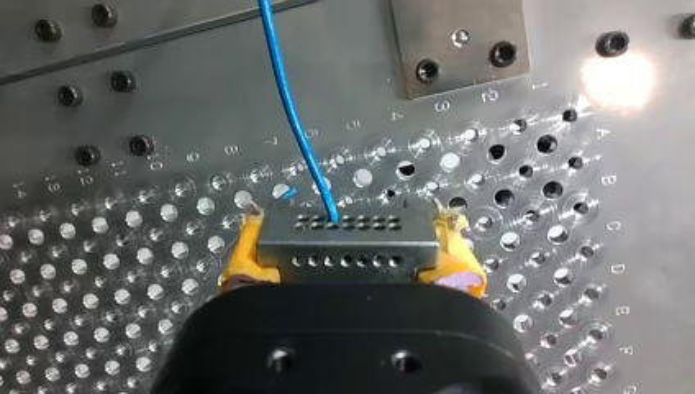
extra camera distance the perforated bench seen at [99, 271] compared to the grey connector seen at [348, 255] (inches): 5.7
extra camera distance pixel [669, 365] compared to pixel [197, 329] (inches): 5.6
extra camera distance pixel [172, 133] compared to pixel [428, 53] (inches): 1.3
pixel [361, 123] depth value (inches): 8.7
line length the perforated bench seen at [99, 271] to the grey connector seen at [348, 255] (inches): 7.7
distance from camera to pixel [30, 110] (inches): 9.8
